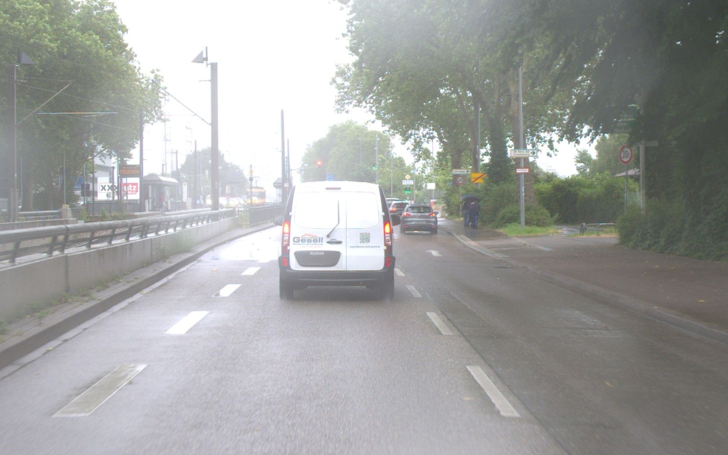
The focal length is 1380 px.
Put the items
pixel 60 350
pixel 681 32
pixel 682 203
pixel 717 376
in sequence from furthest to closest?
pixel 682 203 > pixel 681 32 > pixel 60 350 > pixel 717 376

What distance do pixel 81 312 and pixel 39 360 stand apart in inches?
147

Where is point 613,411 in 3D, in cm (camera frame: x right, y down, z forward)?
(181, 133, 1000)

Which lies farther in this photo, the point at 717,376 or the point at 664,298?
the point at 664,298

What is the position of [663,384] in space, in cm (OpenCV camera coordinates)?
(253, 132, 1165)

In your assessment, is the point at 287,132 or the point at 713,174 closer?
the point at 287,132

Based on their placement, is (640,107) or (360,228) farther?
(640,107)

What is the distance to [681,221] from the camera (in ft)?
121

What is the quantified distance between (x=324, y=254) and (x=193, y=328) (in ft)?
12.3

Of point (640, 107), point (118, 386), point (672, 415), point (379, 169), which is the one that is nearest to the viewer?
point (672, 415)

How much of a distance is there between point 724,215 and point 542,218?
105ft

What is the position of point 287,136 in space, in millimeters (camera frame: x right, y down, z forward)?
(-1085, -1290, 19660)

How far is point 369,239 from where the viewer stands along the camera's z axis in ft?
64.7

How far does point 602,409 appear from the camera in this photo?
10191 mm

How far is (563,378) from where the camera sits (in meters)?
12.1

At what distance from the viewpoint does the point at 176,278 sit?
1027 inches

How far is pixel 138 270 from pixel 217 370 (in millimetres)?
12987

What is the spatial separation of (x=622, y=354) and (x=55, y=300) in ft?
22.9

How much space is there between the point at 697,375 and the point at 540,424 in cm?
349

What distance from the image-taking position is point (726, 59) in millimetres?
29655

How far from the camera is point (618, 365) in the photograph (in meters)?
12.9

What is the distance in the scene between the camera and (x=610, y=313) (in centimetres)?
1914

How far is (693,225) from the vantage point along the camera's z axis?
3544 cm
